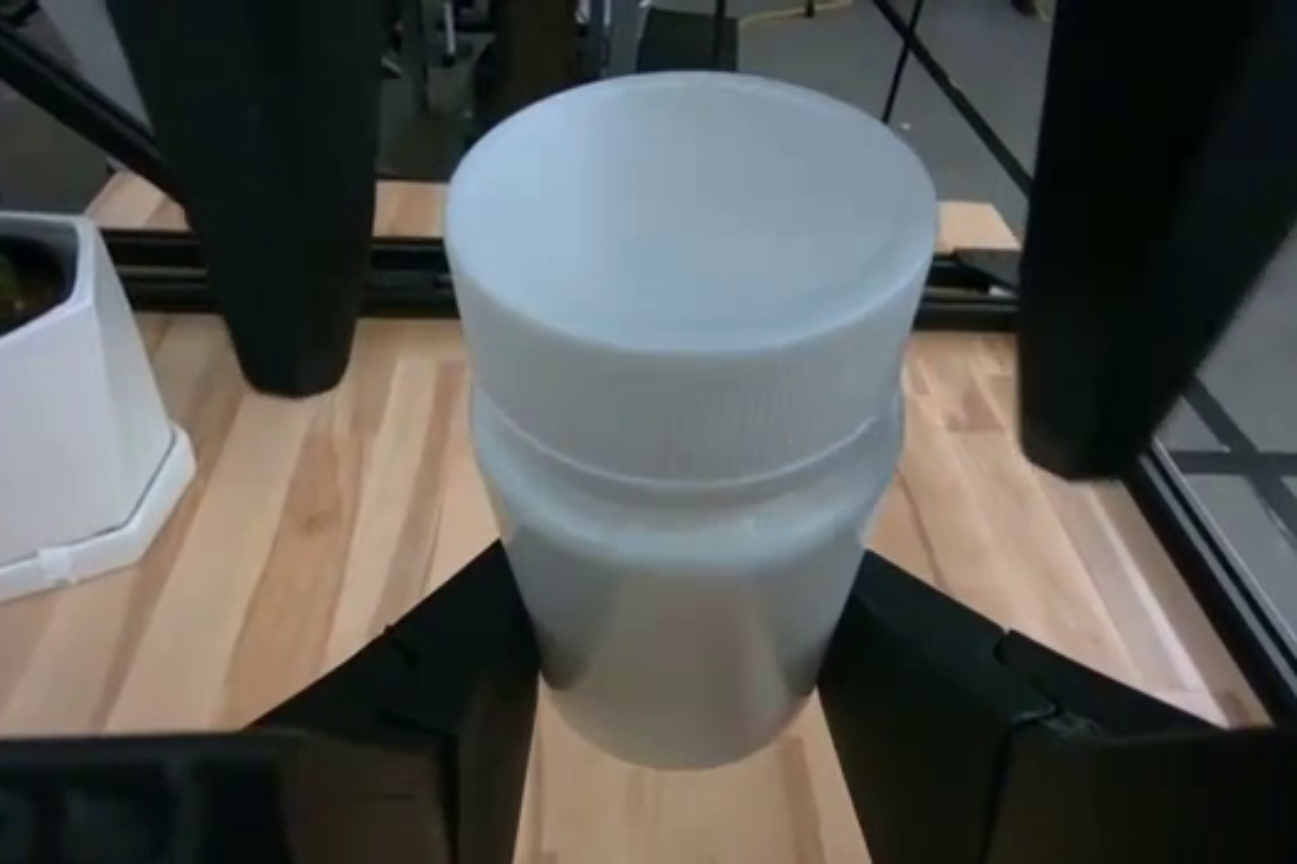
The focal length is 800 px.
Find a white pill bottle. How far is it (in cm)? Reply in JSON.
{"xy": [692, 222], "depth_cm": 5.5}
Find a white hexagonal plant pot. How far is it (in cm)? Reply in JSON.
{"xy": [18, 451], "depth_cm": 33.5}
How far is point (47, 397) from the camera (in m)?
0.332
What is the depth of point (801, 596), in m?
0.070
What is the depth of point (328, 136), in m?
0.062
